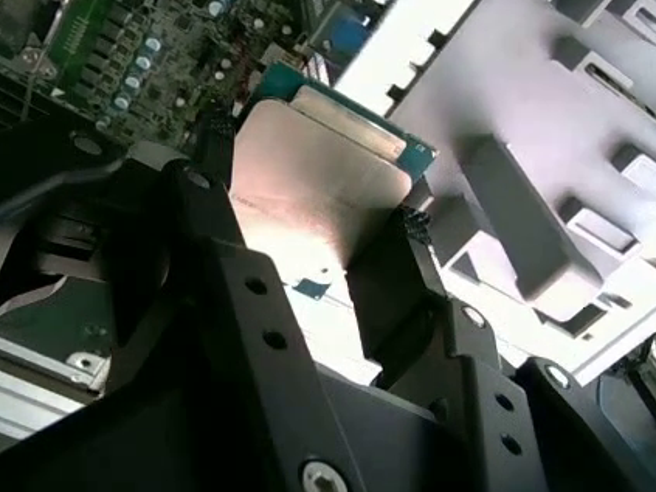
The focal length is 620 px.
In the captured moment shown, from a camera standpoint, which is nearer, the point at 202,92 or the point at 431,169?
the point at 202,92

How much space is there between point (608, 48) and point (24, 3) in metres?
0.335

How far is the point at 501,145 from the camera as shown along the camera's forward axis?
15.78 inches

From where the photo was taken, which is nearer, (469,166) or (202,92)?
(202,92)

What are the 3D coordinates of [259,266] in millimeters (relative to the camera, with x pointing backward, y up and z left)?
(-91, -3, 10)

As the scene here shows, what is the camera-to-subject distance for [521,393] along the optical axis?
4.01 inches

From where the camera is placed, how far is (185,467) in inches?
2.59

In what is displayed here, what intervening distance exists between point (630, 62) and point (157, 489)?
15.78 inches

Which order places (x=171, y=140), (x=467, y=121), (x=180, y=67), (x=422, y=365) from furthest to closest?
(x=467, y=121) > (x=171, y=140) > (x=180, y=67) > (x=422, y=365)

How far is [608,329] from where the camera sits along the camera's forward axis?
522 millimetres

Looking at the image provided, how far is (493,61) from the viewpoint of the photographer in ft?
1.236

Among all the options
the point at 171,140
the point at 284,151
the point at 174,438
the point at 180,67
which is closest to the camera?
the point at 174,438

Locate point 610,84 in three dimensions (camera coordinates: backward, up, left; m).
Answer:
(-0.371, 0.093, -0.162)

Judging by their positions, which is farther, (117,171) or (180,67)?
(180,67)

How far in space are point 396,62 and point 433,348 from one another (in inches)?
4.61

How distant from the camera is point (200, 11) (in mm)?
327

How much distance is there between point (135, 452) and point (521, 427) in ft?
0.185

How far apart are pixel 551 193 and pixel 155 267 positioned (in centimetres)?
37.9

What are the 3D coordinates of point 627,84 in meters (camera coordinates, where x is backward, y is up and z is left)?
(-0.368, 0.092, -0.170)

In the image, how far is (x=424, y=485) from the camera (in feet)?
0.261

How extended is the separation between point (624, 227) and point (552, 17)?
166 millimetres

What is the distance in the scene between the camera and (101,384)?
280 millimetres

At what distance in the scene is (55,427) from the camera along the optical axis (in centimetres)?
6.2
